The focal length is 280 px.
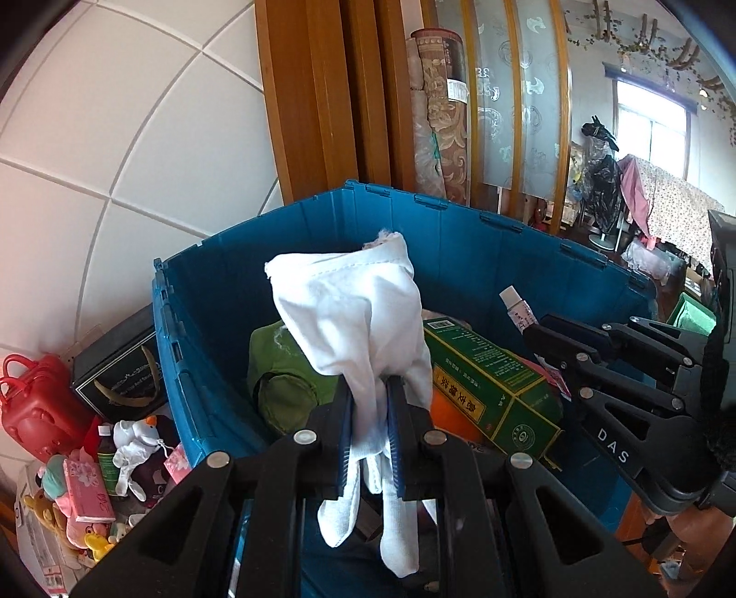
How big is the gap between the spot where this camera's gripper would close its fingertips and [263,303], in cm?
40.2

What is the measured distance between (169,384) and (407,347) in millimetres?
173

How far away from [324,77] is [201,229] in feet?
1.575

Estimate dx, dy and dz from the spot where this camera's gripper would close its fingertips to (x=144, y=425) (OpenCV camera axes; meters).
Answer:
(-0.365, 0.159, 0.202)

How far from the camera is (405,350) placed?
0.118 metres

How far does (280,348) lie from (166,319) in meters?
0.141

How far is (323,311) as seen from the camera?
0.393ft

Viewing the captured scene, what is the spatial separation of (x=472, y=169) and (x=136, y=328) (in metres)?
1.289

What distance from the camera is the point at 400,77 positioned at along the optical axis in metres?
0.628

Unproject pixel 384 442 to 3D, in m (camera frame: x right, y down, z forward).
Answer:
(0.008, 0.056, 0.110)

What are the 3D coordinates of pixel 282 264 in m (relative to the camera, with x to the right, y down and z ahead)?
(-0.040, -0.021, 0.131)

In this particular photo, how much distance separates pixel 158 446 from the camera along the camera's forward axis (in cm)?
33.4

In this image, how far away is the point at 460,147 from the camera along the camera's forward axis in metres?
0.886

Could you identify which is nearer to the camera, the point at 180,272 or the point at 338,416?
the point at 338,416

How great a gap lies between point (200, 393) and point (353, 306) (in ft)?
0.400

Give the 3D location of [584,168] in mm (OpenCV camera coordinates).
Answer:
(2252, -1441, 1966)

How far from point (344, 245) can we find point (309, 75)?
0.450 meters

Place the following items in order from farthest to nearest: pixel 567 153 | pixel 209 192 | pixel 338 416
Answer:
pixel 567 153 > pixel 209 192 > pixel 338 416

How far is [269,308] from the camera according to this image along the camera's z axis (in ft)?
1.630

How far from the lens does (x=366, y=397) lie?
0.353ft

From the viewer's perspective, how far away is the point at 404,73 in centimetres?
63.1

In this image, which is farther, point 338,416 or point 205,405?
point 205,405

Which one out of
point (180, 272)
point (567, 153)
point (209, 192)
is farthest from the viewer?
point (567, 153)

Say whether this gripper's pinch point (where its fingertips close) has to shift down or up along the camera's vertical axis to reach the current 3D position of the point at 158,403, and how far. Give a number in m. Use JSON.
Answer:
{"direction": "down", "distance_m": 0.158}

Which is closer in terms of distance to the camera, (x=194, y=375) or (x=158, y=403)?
(x=194, y=375)

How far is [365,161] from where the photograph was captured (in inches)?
28.49

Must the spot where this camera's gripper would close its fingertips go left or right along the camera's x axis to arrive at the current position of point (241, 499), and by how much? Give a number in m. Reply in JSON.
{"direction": "left", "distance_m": 0.034}
